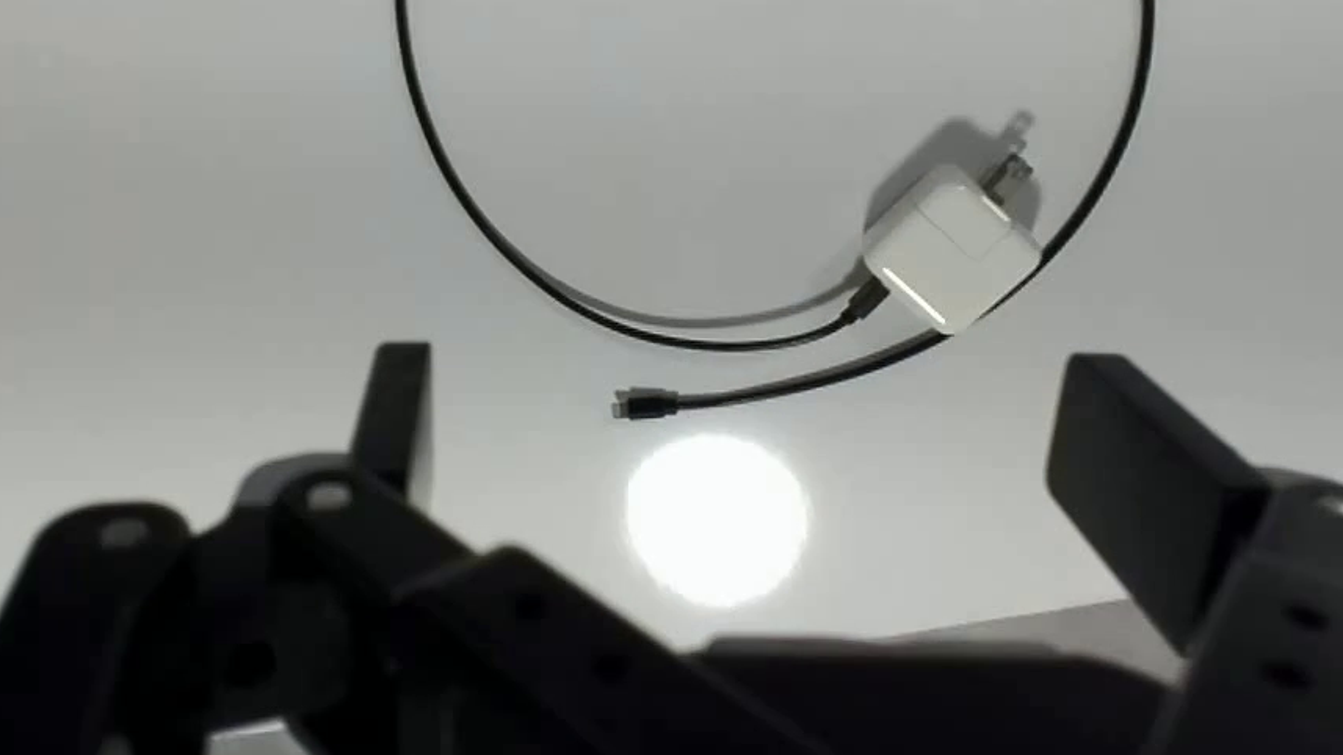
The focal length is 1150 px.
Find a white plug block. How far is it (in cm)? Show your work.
Position in the image: (955, 252)
Edge pixels: (900, 202), (997, 300)
Size in pixels = √((997 − 900)² + (300 − 202)²) = 138 px
Real size ≈ 4.8 cm
Distance = focal length × real size / size in pixels = 1150 × 4.8 / 138 = 40.0 cm
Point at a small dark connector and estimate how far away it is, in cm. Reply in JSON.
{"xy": [641, 401], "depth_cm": 47.0}
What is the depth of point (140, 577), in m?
0.100
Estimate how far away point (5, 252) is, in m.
0.527
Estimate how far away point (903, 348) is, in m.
0.444
